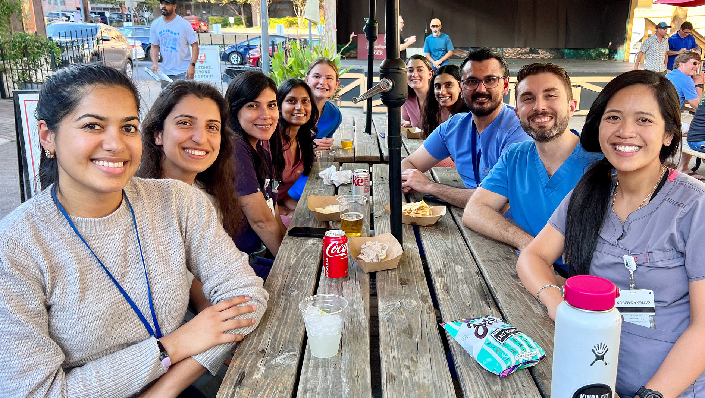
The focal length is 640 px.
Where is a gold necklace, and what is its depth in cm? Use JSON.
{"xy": [647, 196], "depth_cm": 123.9}
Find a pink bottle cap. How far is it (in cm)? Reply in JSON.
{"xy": [590, 292], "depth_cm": 82.9}
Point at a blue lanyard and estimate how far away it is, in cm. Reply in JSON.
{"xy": [110, 275], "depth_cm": 113.3}
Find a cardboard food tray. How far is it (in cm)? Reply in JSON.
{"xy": [423, 218], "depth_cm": 171.7}
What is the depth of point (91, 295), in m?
1.109
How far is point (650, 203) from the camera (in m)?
1.218
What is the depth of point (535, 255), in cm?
137.2
